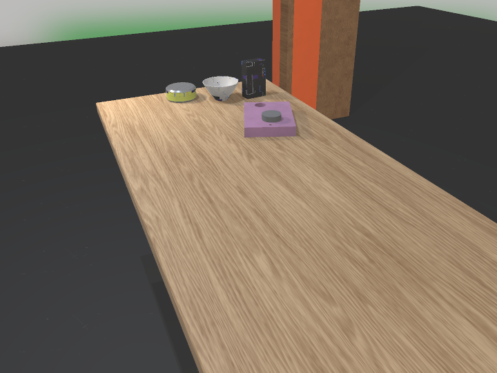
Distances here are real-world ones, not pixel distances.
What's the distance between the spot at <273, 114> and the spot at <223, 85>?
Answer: 29 centimeters
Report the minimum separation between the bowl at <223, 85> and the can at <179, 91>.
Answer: 3 centimeters
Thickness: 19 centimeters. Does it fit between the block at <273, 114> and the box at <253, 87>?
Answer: No
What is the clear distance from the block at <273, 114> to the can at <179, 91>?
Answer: 17 centimeters
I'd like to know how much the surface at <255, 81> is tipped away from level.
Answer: 90 degrees
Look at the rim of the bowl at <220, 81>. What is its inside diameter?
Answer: 10 centimeters
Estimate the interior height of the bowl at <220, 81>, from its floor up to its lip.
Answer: 5 centimeters
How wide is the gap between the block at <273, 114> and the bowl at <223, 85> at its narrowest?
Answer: 8 centimeters
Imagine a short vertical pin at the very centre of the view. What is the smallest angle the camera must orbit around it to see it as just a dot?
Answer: 60 degrees
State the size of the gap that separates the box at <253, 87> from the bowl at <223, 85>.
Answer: 1 centimeter
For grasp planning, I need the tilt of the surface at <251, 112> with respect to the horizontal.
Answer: 0 degrees
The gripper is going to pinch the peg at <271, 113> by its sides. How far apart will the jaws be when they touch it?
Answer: 5 centimeters
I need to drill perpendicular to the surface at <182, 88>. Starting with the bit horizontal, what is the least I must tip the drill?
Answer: 88 degrees
